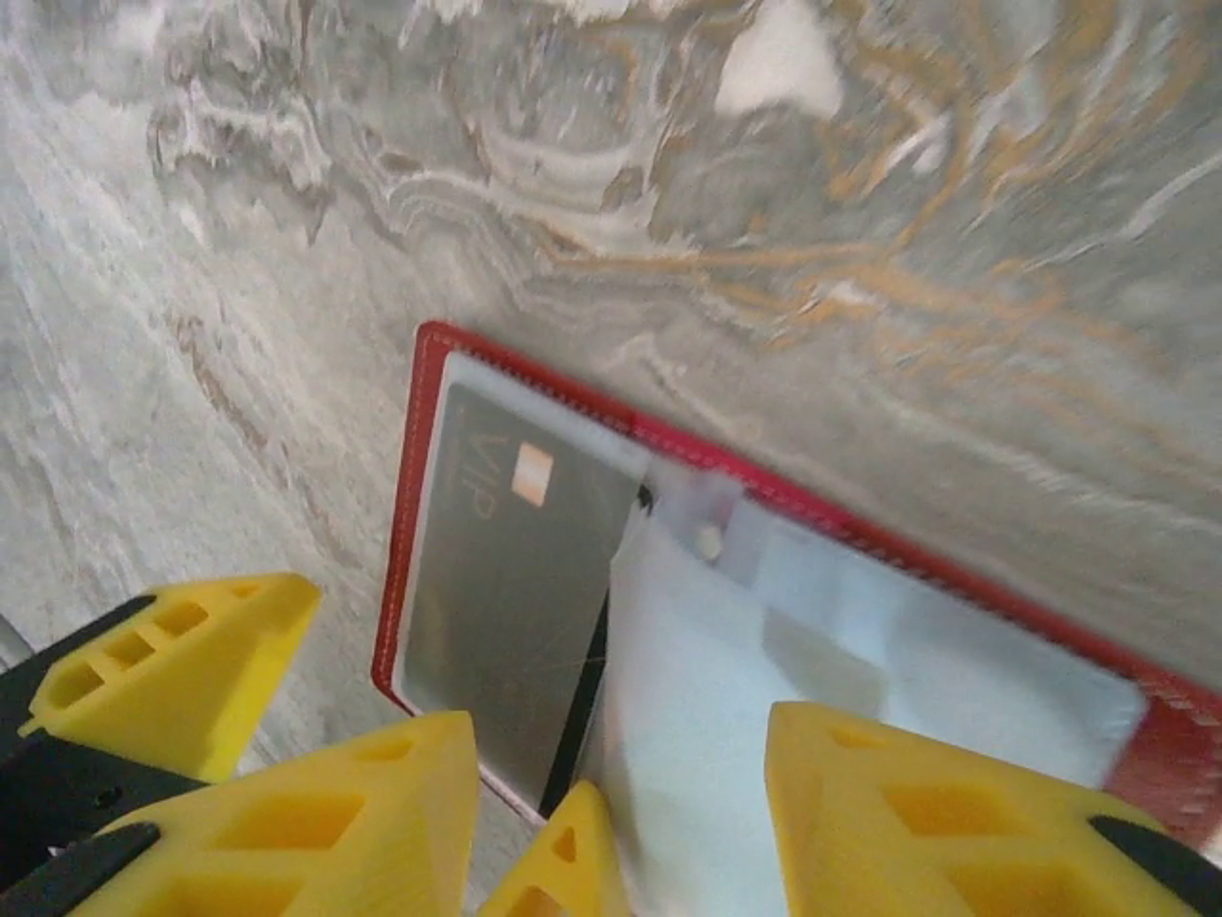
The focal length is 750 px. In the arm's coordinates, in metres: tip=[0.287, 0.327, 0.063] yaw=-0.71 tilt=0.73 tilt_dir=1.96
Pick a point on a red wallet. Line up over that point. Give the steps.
Red wallet: at (1169, 768)
Going straight down, the gripper lands at: (774, 640)
Gap right in the picture ≈ 0.055 m
Gap up in the picture ≈ -0.008 m
Picture right, in the arm's axes = (cos(yaw), sin(yaw)) = (cos(-0.71), sin(-0.71)) = (0.758, -0.652)
Picture up, in the arm's axes = (-sin(yaw), cos(yaw)) = (0.652, 0.758)
Move = gap right · picture right + gap up · picture up = 0.055 · (0.758, -0.652) + (-0.008) · (0.652, 0.758) = (0.036, -0.042) m
Goal = tip + move = (0.287, 0.327) + (0.036, -0.042) = (0.323, 0.285) m
Distance to move = √(0.036² + (-0.042)²) = 0.055 m
Lined up already (within 0.02 m)? 0.055 ≥ 0.02, so no
